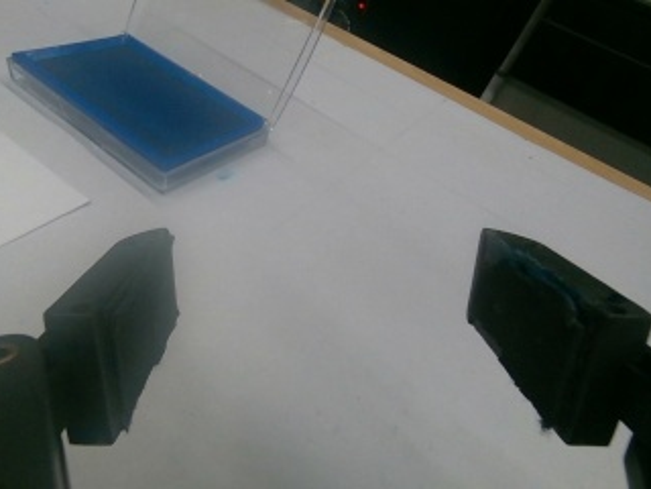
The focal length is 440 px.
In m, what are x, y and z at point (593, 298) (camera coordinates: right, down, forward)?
(0.042, 0.009, 0.073)

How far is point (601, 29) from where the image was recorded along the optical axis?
4.647 ft

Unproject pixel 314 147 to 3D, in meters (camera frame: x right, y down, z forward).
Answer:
(-0.008, -0.065, 0.298)

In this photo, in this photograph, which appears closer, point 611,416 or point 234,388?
point 611,416

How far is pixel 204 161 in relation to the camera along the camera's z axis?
9.34 inches

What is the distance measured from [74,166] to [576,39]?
1661 mm

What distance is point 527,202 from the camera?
0.33 metres

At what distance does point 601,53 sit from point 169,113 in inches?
63.51

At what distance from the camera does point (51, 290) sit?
0.17m

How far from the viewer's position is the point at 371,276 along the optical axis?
0.23 meters

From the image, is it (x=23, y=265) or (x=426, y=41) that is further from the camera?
(x=426, y=41)

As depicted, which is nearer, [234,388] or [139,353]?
[139,353]

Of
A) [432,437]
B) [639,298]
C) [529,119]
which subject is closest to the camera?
[432,437]

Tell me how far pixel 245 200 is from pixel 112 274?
16.6cm

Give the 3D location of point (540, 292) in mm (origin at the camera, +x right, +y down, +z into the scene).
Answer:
(38, 9, 82)

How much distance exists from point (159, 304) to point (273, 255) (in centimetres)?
12.9

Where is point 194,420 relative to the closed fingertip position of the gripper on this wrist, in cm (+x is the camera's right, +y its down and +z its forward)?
(-4.5, 5.2, 3.6)

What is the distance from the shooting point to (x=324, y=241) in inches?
9.26

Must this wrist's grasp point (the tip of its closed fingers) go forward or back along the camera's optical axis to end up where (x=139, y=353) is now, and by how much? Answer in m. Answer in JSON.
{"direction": "back", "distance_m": 0.035}

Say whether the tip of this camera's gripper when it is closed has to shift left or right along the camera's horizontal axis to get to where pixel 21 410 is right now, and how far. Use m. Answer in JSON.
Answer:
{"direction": "left", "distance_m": 0.036}

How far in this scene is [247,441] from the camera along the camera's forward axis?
0.492ft

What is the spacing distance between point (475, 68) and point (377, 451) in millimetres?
1741

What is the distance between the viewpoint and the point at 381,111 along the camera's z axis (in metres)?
0.37

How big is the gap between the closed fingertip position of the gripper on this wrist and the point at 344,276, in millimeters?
110

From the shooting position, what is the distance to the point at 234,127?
0.854 feet

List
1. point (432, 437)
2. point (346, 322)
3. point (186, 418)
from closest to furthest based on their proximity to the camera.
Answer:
point (186, 418) → point (432, 437) → point (346, 322)

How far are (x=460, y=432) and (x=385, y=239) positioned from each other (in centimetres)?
10.8
